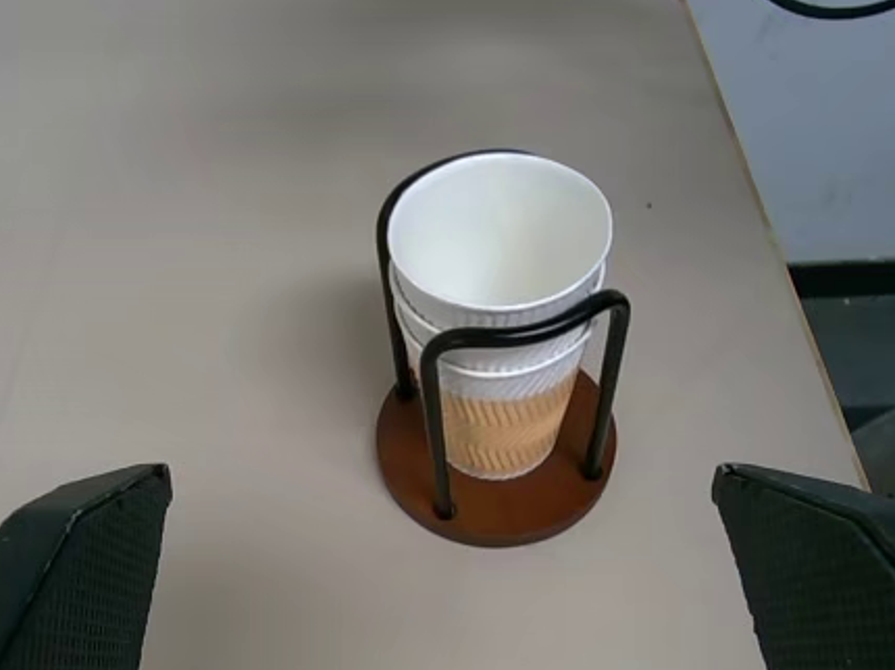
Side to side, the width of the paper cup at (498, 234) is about 7.2 centimeters.
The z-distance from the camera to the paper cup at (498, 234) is 29.5 centimeters.
